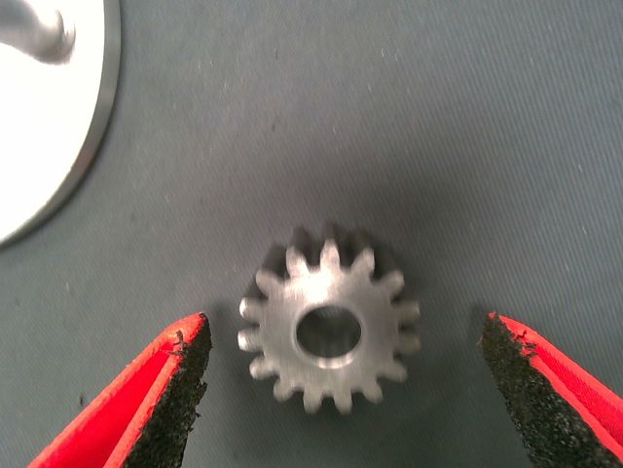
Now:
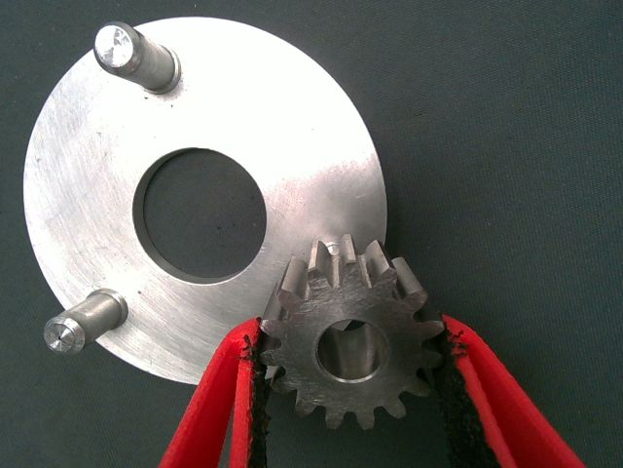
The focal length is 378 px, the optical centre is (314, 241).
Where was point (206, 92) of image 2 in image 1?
out of view
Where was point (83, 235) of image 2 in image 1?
out of view
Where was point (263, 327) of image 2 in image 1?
on the gripper
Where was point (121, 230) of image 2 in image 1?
out of view
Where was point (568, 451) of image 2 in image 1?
on the gripper
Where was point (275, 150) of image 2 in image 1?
out of view
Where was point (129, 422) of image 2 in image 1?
out of view
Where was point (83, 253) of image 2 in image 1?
out of view
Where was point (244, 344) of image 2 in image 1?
on the gripper
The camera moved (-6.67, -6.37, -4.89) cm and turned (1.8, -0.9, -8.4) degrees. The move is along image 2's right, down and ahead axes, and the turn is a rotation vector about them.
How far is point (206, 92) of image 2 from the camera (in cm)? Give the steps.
Match in image 1: out of view, so can't triangulate
Depth by eye ≈ 13.0 cm
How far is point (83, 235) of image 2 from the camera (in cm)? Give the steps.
Match in image 1: out of view, so can't triangulate
Depth by eye ≈ 14.2 cm
